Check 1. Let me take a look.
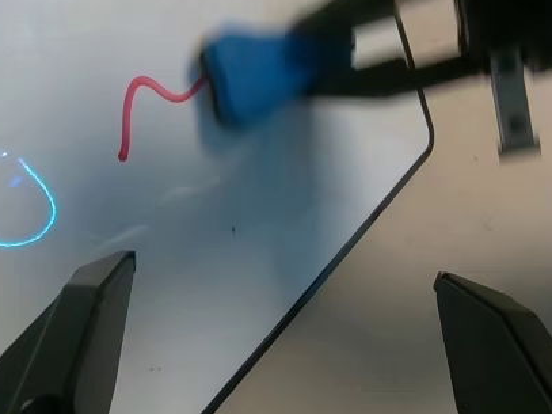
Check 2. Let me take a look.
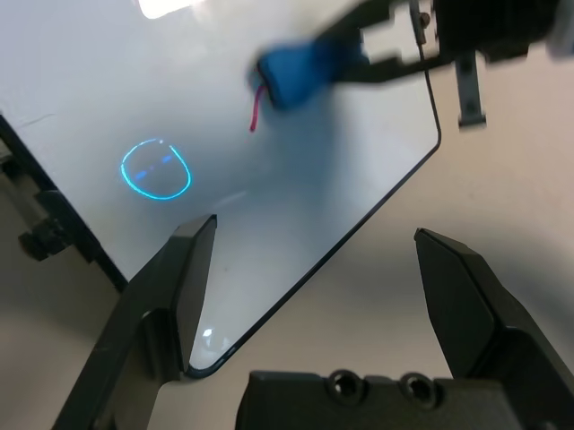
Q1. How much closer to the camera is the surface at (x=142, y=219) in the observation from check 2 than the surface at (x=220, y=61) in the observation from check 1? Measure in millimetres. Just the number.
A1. 46

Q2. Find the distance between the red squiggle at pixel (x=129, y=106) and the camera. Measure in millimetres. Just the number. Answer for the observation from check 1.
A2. 201

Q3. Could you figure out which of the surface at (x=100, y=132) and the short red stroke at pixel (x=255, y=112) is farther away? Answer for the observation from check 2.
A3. short red stroke at pixel (x=255, y=112)

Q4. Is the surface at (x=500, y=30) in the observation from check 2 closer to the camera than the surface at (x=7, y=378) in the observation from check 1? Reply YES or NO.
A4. NO

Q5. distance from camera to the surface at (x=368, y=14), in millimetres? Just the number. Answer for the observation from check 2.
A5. 199

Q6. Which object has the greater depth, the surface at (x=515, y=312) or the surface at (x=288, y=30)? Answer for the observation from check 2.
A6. surface at (x=288, y=30)

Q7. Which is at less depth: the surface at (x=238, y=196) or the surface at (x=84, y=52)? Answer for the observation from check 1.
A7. surface at (x=84, y=52)

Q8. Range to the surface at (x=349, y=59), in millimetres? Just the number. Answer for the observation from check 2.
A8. 221

